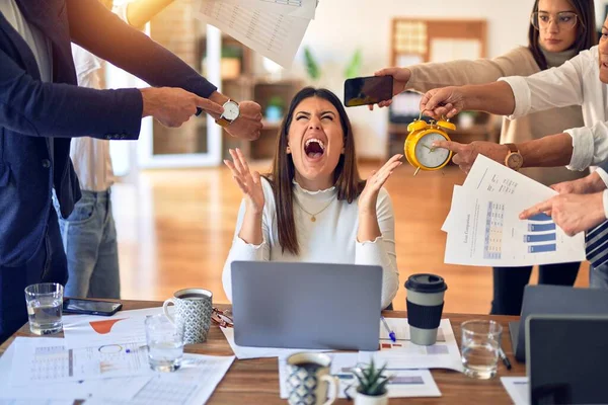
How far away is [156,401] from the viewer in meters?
1.28

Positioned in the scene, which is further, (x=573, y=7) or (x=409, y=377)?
(x=573, y=7)

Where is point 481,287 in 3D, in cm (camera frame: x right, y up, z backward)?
(109, -52, -423)

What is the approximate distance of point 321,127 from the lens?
7.02 ft

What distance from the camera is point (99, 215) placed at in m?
2.51

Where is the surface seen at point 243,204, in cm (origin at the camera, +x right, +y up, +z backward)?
(-17, 0, -190)

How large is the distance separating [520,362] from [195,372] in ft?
2.22

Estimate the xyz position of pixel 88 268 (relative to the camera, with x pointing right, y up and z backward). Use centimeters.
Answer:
(-76, -24, -245)

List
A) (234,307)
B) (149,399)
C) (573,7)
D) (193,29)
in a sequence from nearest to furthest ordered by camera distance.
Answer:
(149,399) < (234,307) < (573,7) < (193,29)

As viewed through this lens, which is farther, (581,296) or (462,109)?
(462,109)

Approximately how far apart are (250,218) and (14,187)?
0.58 m

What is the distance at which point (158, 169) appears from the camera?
8.03m

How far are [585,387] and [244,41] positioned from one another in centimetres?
144

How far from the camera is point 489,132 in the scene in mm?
8289

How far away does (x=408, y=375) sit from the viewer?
140cm

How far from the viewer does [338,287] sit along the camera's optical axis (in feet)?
4.80

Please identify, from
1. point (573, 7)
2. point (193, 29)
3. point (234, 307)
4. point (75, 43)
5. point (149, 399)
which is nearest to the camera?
point (149, 399)

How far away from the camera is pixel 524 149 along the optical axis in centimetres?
200

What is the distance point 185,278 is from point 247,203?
257 cm

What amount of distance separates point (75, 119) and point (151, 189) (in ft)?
17.7

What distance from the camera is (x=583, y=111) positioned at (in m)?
2.36

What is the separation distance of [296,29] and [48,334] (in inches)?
46.0
